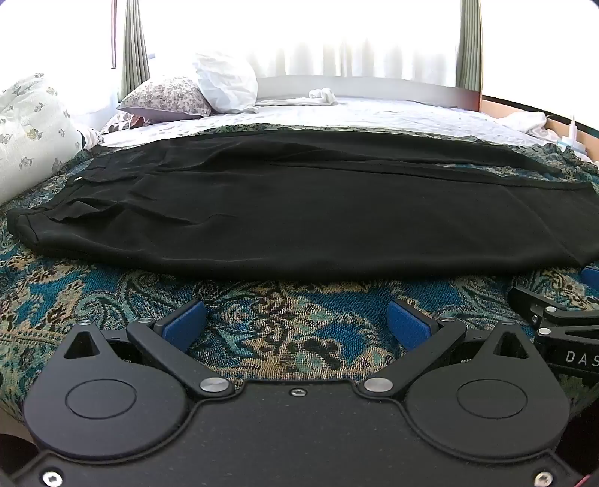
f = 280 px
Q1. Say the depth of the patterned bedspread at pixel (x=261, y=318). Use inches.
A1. 5.8

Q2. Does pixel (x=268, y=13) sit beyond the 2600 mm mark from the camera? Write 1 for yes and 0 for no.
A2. 0

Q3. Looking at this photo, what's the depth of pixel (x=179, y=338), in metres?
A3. 0.108

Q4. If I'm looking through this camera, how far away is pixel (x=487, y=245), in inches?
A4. 7.6

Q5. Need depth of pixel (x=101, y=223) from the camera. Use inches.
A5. 9.1

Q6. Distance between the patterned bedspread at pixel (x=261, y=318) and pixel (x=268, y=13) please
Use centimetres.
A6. 182.6

